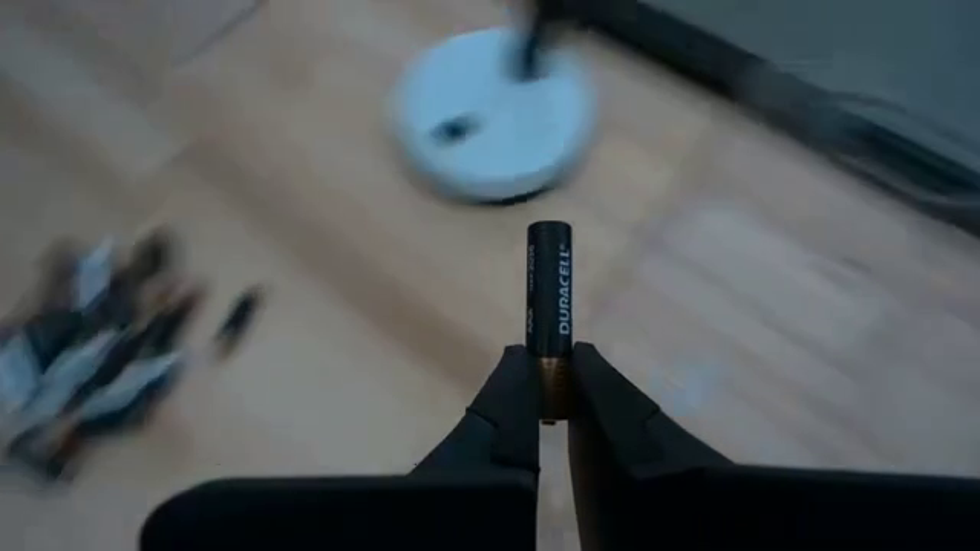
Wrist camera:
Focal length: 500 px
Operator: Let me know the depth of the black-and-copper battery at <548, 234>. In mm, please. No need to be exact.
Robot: 109 mm
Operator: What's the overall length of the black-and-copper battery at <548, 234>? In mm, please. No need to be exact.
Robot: 43 mm
